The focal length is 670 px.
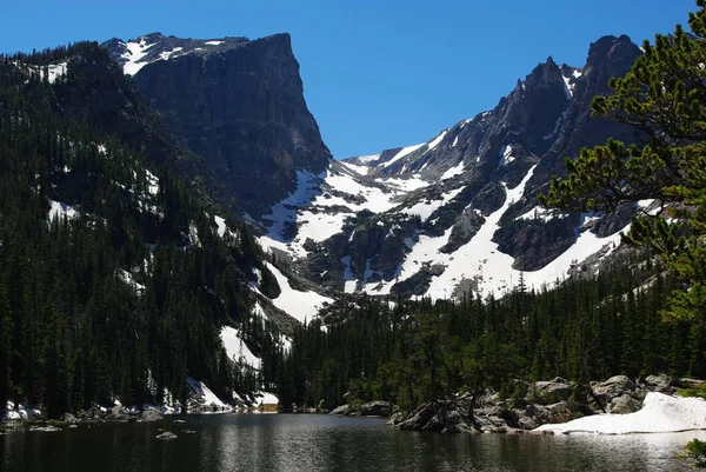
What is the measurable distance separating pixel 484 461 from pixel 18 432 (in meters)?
54.0

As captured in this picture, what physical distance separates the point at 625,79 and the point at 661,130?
2.00 meters

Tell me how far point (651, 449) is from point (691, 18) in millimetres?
49052

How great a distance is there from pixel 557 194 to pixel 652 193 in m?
3.04

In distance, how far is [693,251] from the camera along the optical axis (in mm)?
18234

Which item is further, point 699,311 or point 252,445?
point 252,445

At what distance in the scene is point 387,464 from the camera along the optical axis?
185ft

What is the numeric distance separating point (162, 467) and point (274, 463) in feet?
31.8

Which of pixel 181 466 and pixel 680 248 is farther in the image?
pixel 181 466

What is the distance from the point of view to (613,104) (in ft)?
72.8

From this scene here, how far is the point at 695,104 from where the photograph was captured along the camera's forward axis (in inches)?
810

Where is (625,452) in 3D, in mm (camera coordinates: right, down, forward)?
(23431, 18623, 58000)

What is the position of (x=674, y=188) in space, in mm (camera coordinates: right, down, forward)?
(9202, -1346, 19281)

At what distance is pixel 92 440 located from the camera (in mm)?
71500

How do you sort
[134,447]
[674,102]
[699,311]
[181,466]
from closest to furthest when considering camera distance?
[699,311] < [674,102] < [181,466] < [134,447]

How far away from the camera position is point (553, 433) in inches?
3123

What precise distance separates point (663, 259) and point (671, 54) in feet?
21.4

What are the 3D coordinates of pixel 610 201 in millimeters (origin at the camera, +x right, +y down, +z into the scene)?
(8400, -1115, 22031)

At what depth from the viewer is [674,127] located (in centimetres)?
2123

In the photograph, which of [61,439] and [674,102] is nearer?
[674,102]

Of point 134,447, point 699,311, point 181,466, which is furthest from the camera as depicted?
point 134,447

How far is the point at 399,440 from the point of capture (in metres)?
76.3

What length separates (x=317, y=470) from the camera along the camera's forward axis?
53.9 meters
